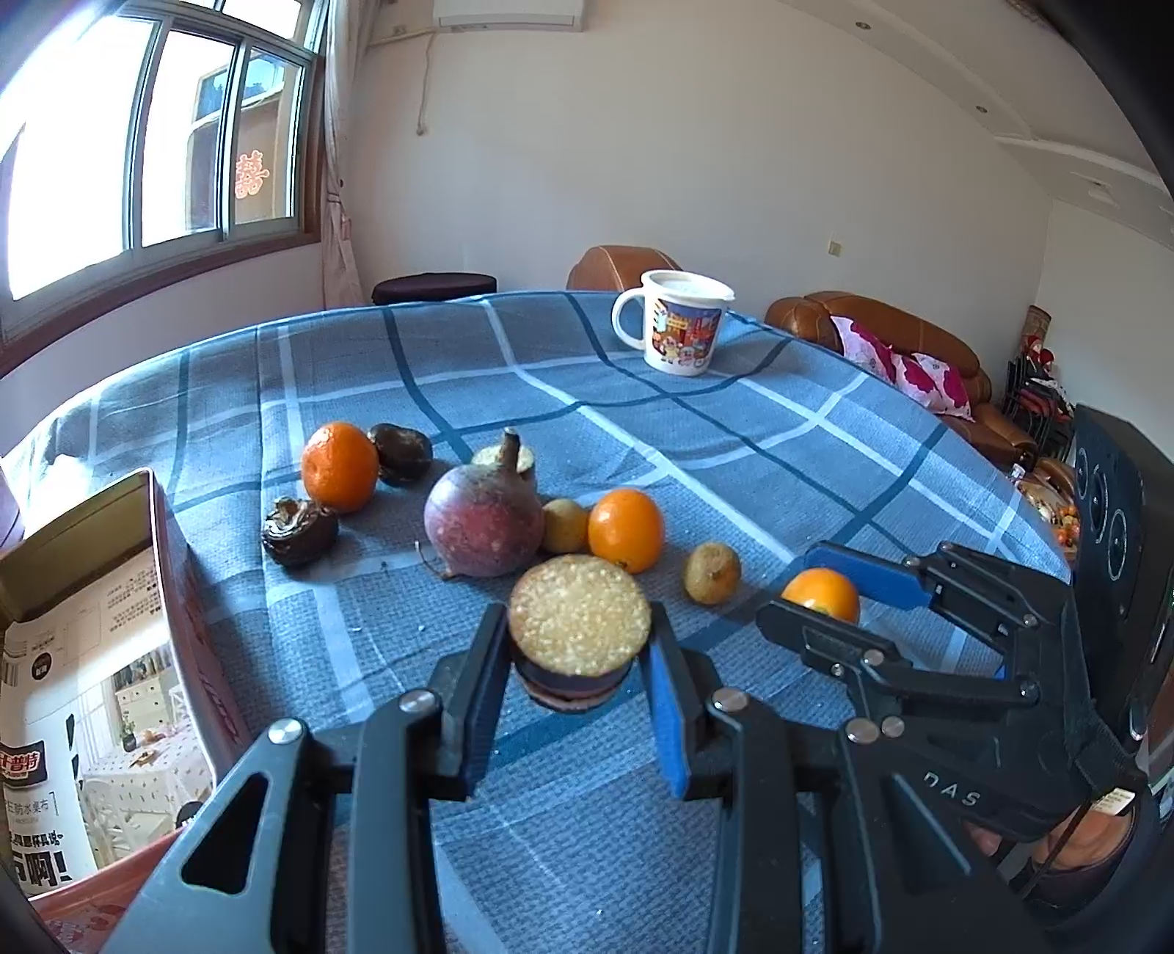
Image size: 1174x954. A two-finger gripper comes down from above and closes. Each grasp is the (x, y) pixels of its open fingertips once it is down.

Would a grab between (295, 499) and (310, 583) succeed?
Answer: No

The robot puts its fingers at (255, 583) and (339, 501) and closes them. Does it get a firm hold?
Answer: No

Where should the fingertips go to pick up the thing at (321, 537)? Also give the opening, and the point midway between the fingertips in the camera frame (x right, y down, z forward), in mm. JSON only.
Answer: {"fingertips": [[263, 517], [344, 564]], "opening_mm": 67, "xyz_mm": [-134, 18, 189]}

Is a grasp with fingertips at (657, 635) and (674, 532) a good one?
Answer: No

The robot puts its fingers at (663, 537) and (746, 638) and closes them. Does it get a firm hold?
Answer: No

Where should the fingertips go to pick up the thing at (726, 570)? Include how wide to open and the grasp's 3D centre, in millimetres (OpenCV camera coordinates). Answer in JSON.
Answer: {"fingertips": [[701, 642], [702, 537]], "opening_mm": 69, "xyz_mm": [58, 37, 195]}

